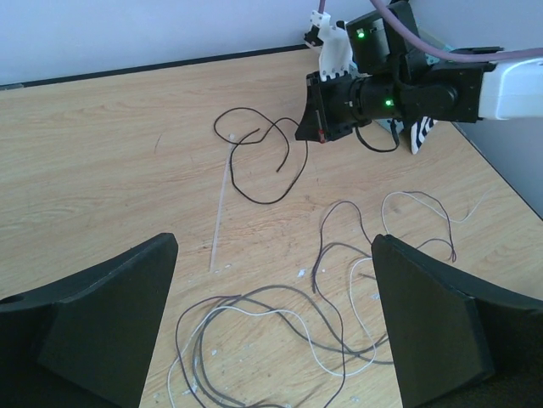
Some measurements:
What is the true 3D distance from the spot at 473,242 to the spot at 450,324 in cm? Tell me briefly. About 59.8 centimeters apart.
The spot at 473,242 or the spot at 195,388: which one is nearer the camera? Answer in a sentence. The spot at 195,388 is closer.
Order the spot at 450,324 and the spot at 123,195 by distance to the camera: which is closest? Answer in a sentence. The closer one is the spot at 450,324.
